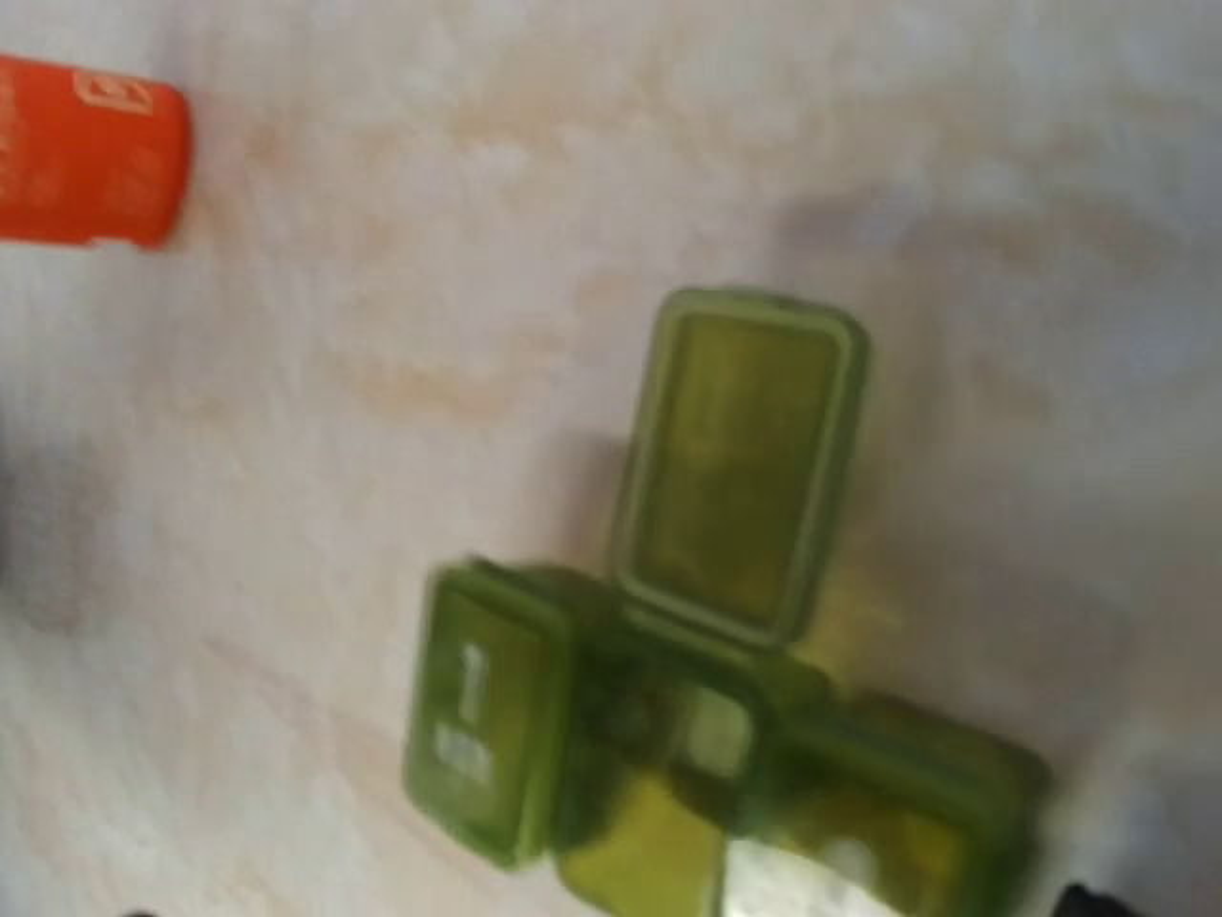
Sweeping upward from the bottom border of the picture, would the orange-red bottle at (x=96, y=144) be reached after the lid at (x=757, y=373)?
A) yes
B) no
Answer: A
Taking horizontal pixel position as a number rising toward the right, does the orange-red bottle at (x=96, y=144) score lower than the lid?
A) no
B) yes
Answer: B
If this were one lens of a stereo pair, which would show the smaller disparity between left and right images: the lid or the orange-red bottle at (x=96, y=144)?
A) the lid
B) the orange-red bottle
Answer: B
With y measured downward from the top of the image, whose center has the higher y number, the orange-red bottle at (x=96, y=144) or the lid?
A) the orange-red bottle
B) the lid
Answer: B
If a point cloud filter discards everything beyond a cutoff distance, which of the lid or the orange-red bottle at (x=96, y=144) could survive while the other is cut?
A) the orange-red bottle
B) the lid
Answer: B
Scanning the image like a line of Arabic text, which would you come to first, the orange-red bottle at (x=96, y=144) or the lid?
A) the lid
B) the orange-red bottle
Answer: A
